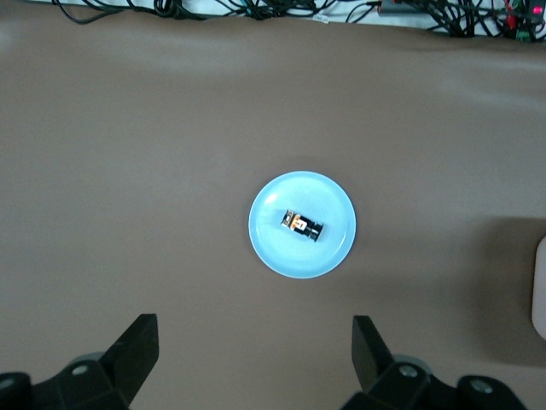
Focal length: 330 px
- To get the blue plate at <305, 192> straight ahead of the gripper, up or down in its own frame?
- up
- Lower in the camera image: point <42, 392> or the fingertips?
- point <42, 392>
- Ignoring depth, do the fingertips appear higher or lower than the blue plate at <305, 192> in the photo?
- lower
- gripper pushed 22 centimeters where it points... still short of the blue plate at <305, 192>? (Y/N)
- Y
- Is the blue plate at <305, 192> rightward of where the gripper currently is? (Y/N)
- Y
